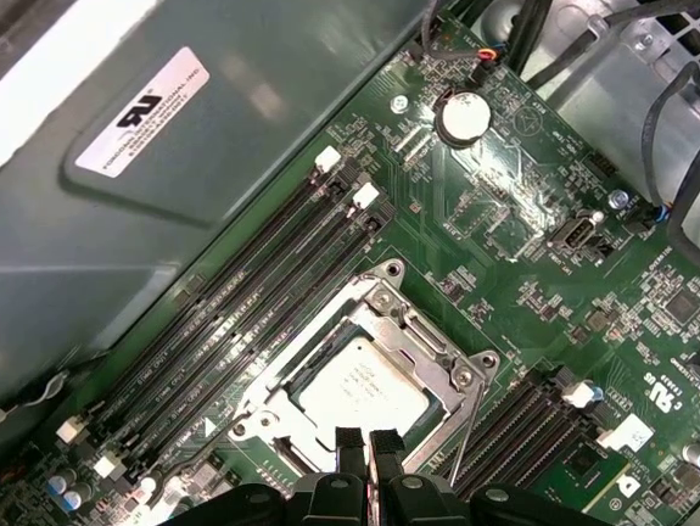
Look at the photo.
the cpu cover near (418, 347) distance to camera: 0.196 metres
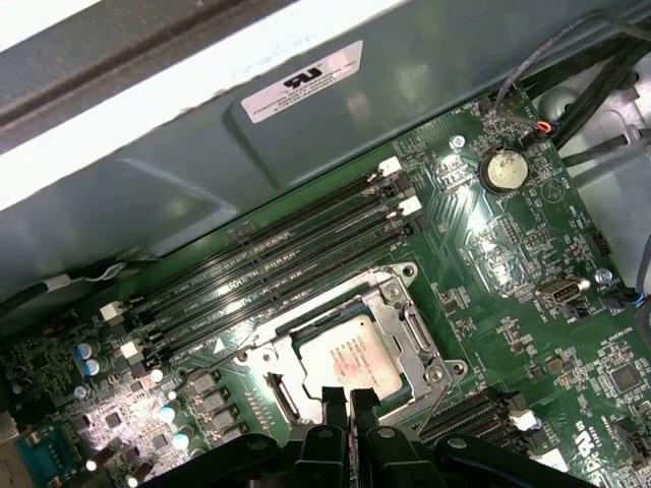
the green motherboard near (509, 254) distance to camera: 0.203 metres
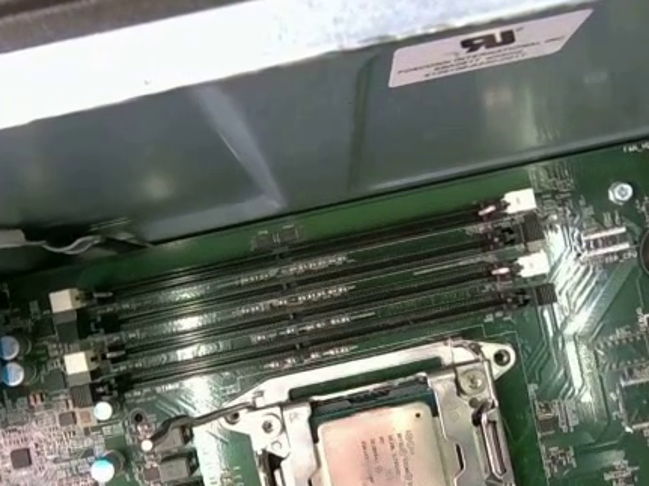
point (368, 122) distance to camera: 0.122 metres
